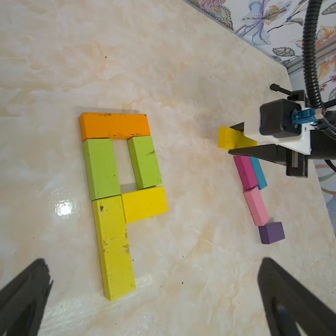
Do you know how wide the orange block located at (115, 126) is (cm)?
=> 2.9 centimeters
